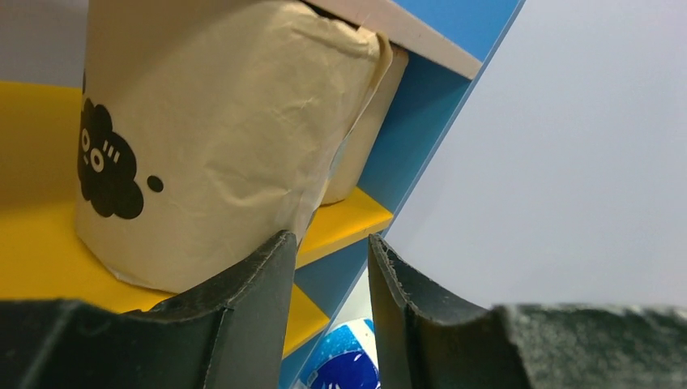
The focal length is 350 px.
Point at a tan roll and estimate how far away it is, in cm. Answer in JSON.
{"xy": [211, 138], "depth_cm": 12.4}
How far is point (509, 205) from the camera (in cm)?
60.1
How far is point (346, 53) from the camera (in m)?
0.121
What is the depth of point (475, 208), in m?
0.631
